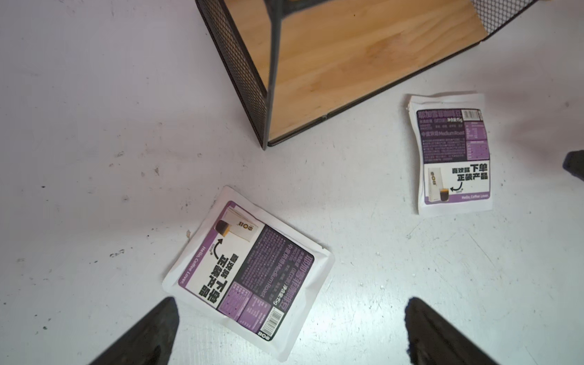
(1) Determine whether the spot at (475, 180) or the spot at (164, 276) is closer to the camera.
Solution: the spot at (164, 276)
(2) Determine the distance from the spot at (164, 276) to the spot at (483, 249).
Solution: 32.5 centimeters
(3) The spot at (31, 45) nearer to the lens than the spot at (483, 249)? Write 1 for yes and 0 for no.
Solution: 1
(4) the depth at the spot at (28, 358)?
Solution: 18.4 centimeters
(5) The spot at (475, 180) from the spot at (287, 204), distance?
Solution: 20.9 centimeters
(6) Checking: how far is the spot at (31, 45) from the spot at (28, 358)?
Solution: 25.0 centimeters
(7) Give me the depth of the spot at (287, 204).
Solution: 23.0 centimeters
